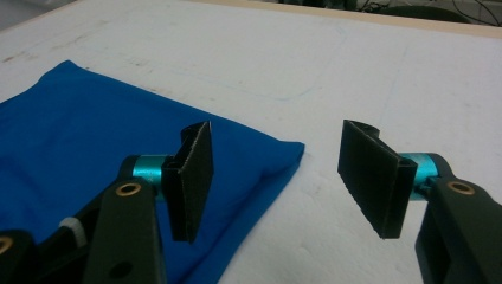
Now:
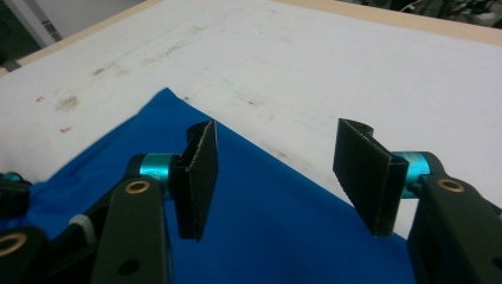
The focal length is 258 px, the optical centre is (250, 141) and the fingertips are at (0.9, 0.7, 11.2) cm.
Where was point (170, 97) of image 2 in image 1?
[71, 66]
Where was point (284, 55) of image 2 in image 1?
[170, 33]
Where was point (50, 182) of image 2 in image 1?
out of view
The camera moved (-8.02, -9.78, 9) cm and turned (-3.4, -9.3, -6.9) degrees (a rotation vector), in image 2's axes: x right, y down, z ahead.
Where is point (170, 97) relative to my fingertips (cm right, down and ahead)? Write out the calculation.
Match in image 1: (71, 66)
Lens distortion: small
Corrected for the turn = (71, 66) rotated by (3.4, 9.3, 6.9) degrees = (134, 39)
Disparity in y = 39 - 97 = -58 px
Pixels from centre = 39 - 141 = -102 px
Depth = (focal length * move down - pixels from centre * move ahead) / disparity = (258 * (-9.78) - (-102) * 9) / (-58) = (-2523.24 - (-918)) / (-58) = -1605.24 / (-58) = 27.7 cm
Right of the camera = (x - centre x) * depth / focal length = (170 - 250) * 27.7 / 258 = -8.6 cm
Down from the camera = (y - centre y) * depth / focal length = (97 - 141) * 27.7 / 258 = -4.7 cm
Offset = (right, down, depth) - fingertips = (-8.6, -4.7, 27.7) - (0.9, 0.7, 11.2) = (-9.5, -5.4, 16.5) cm
If I closed now, would that point be between the fingertips? no
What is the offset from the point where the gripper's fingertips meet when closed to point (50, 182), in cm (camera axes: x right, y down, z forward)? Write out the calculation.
Match in image 1: out of view, so can't triangulate
Estimated depth ~ 23.0 cm
Right of the camera ~ -18.0 cm
Down from the camera ~ 3.7 cm
Offset = (right, down, depth) - fingertips = (-18.0, 3.7, 23.0) - (0.9, 0.7, 11.2) = (-18.9, 3.0, 11.8) cm
If I closed now, would that point be between the fingertips? no
